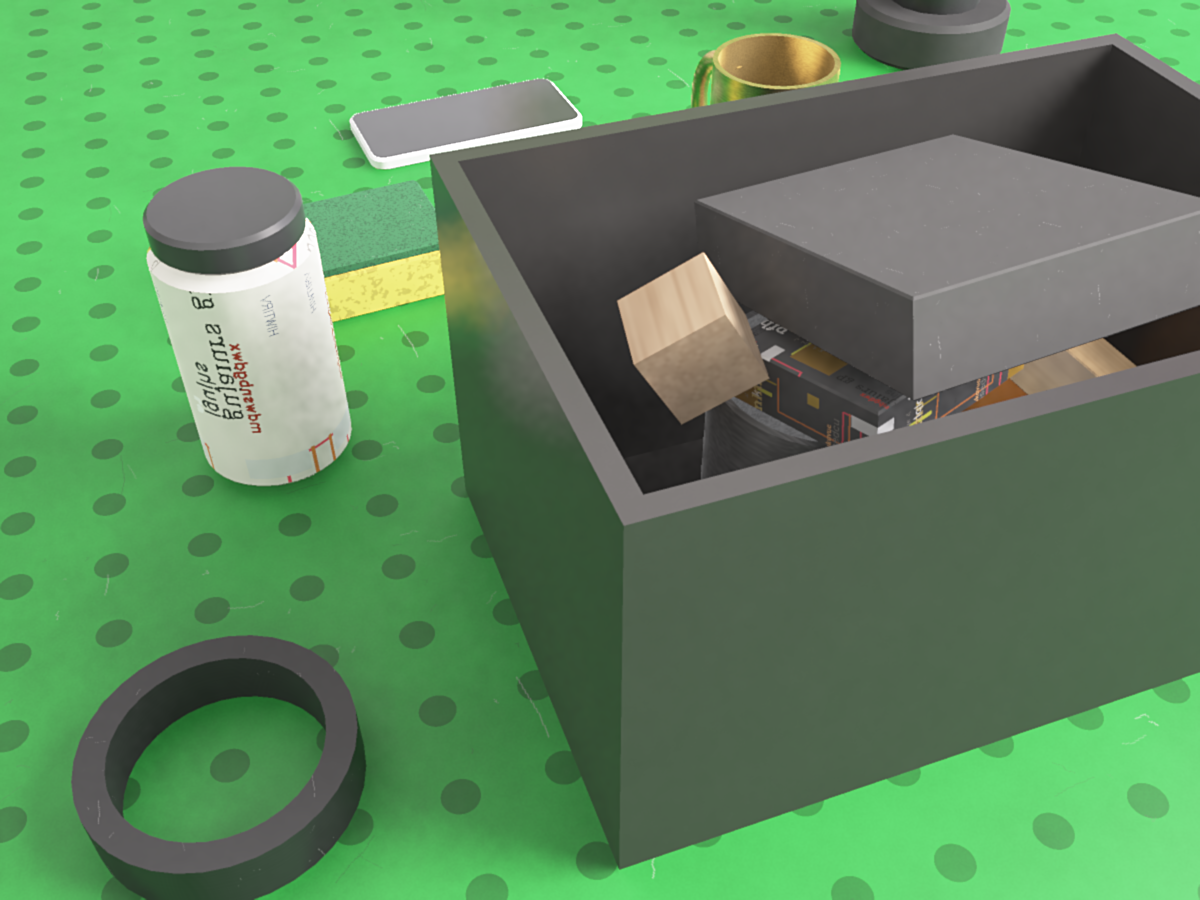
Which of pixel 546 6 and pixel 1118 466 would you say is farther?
pixel 546 6

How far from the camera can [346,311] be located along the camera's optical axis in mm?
650

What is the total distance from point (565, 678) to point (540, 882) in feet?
0.23

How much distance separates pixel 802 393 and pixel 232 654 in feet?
0.76

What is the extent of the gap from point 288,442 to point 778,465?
0.29m

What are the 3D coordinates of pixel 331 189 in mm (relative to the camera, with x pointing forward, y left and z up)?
(755, 166, 161)

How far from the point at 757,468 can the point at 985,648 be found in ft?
0.46

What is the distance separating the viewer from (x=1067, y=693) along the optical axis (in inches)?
17.77

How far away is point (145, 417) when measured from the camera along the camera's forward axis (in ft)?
1.96

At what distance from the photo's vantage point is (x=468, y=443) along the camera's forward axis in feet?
1.70

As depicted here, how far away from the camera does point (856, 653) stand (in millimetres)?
382

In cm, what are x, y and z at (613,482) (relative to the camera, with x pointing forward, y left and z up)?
(31.6, -0.4, -0.8)

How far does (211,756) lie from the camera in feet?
1.49

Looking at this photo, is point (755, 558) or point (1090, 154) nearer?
point (755, 558)

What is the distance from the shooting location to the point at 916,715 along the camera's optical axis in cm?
42.2

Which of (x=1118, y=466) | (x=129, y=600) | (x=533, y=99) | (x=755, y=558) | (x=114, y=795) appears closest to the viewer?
(x=755, y=558)

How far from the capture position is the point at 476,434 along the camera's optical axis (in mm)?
491
